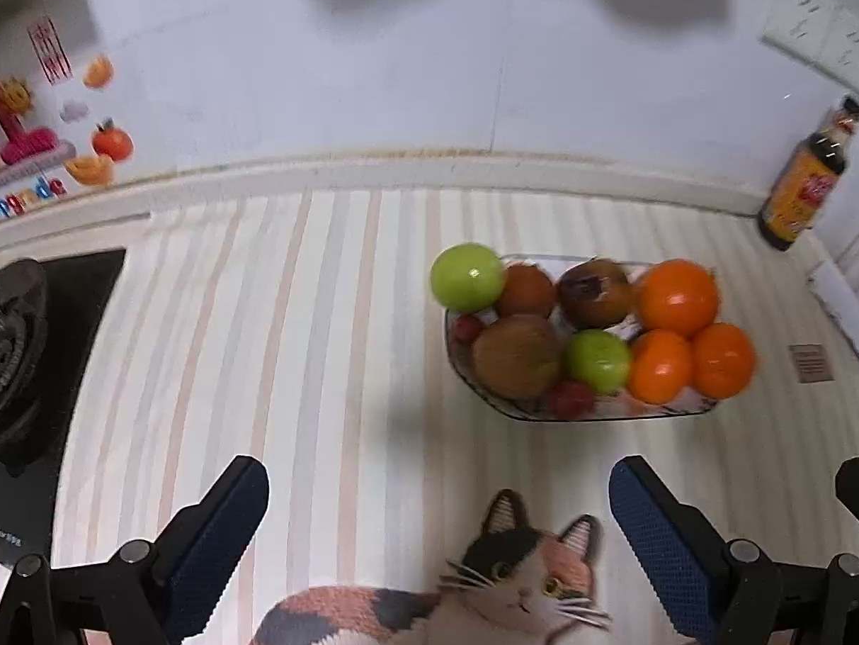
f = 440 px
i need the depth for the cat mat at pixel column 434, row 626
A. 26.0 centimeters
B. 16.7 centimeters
A
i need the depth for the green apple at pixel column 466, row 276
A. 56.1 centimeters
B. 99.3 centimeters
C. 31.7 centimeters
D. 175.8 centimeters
C
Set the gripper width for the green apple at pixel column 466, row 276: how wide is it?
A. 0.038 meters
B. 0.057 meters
B
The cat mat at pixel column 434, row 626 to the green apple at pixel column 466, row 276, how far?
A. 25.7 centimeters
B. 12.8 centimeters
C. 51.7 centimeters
A
